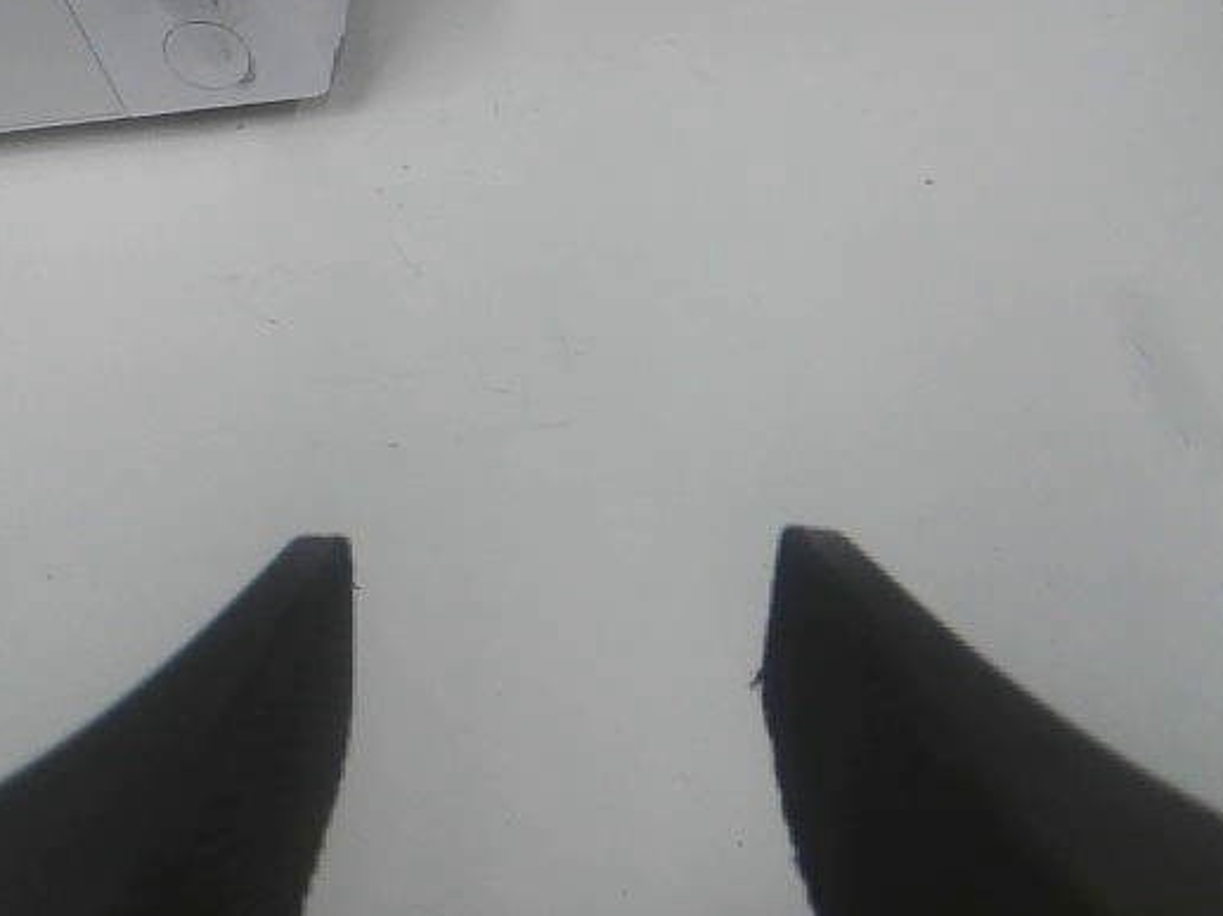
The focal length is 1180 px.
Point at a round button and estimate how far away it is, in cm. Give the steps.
Position in the image: (209, 57)
Endpoints: (166, 55), (249, 55)
Size in pixels = 249 - 166 = 83 px
Physical size ≈ 3.5 cm
Depth = focal length × physical size / size in pixels = 1180 × 3.5 / 83 = 49.8 cm
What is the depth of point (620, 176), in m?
0.497
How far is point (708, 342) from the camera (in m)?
0.437
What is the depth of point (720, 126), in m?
0.509
